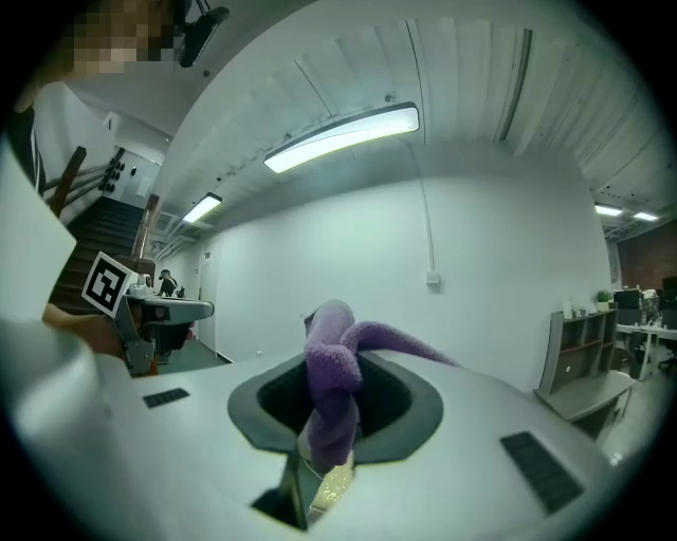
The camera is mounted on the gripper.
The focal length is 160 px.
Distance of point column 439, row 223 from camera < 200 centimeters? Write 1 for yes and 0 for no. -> 1
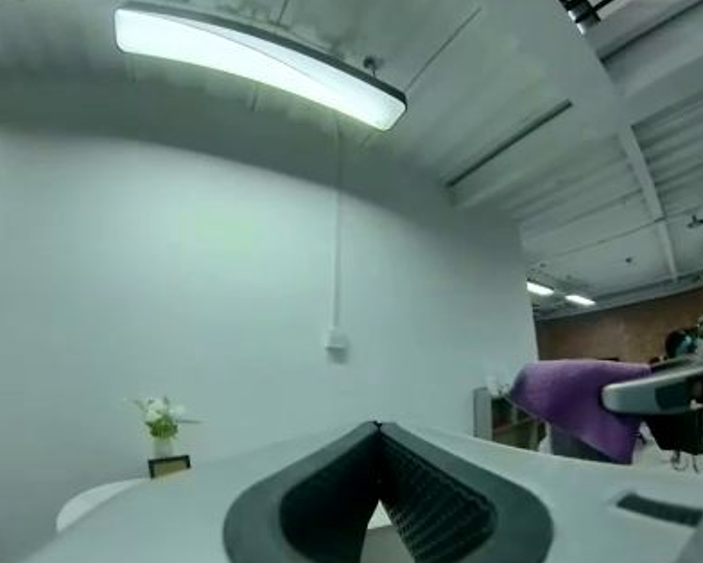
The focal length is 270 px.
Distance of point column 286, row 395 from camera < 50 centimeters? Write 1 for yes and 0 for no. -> 0
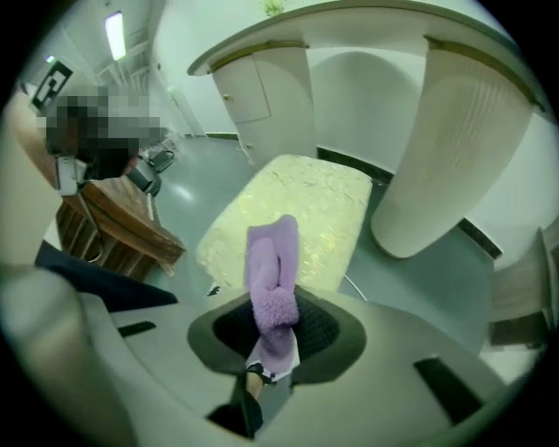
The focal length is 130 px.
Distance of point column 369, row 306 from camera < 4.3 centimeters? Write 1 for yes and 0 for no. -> 0
